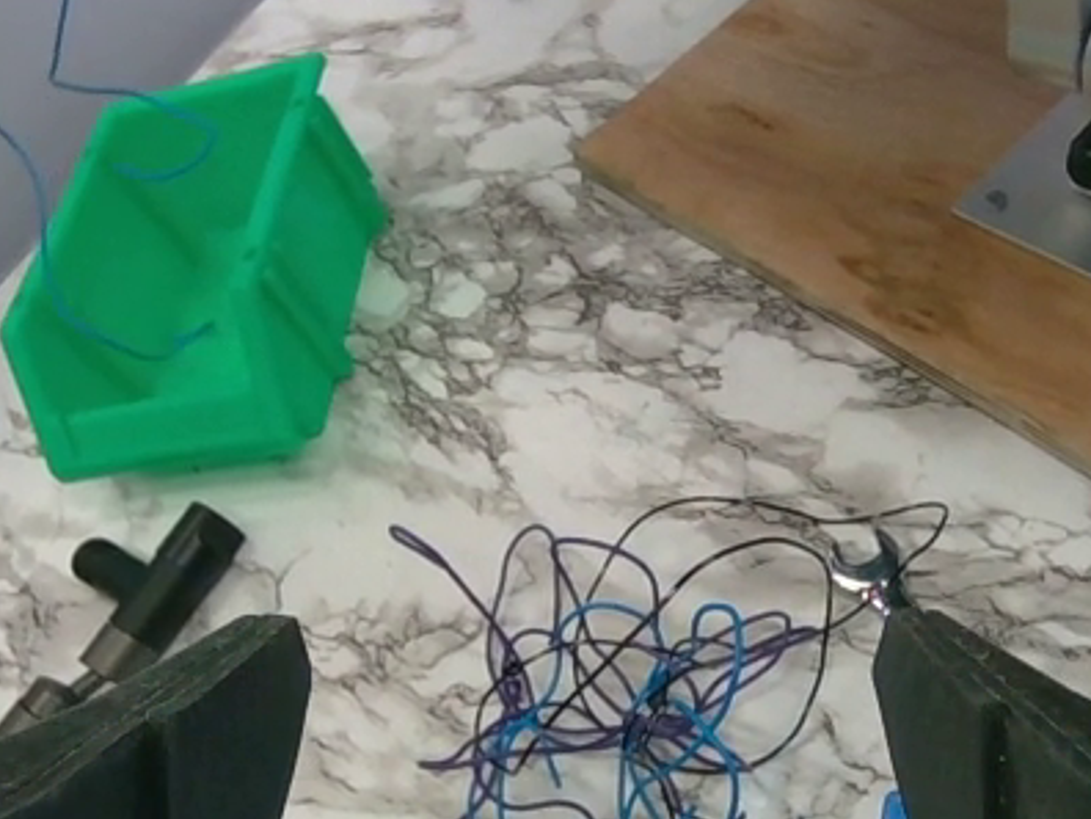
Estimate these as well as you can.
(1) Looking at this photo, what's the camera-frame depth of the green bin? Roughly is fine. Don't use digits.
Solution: fifty-two centimetres
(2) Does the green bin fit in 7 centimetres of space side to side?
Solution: no
